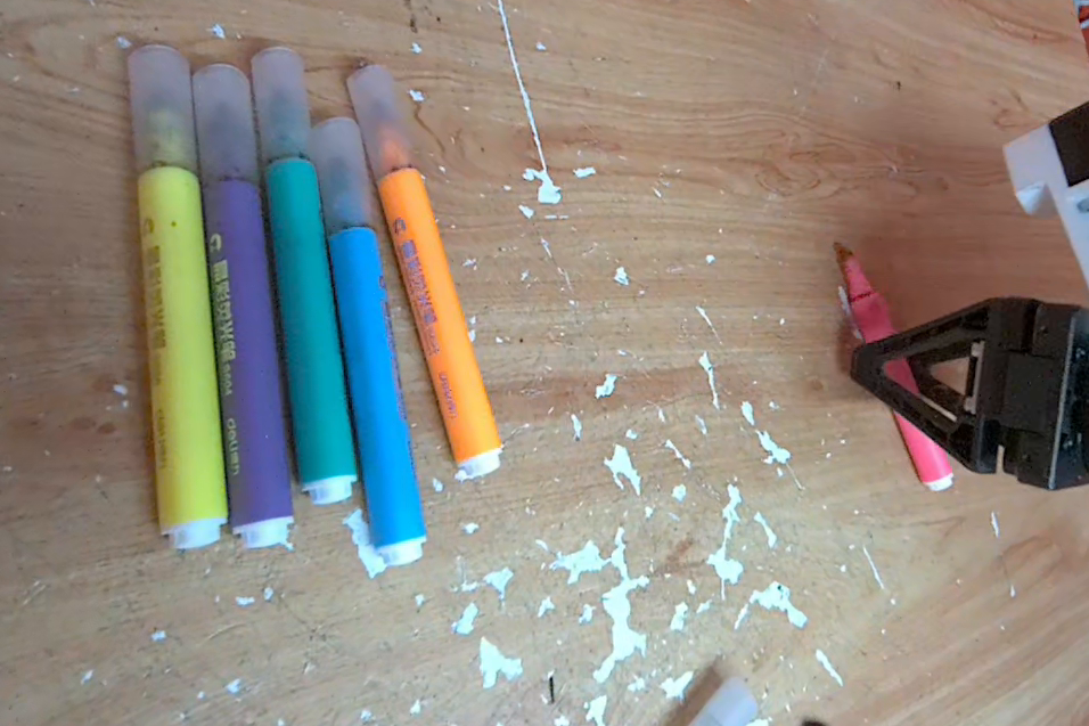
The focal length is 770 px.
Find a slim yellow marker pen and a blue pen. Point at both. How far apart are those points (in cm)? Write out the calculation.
Slim yellow marker pen: at (169, 193), depth ≈ 21.7 cm
Blue pen: at (336, 140), depth ≈ 25.0 cm
Offset in the image plane ≈ 4.1 cm
Depth offset = 25.0 - 21.7 = 3.3 cm
Distance = √(offset in the image plane² + depth offset²) = √(4.1² + 3.3²) = 5.3 cm
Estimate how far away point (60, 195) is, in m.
0.213
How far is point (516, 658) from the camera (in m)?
0.255
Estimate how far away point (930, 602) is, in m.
0.376
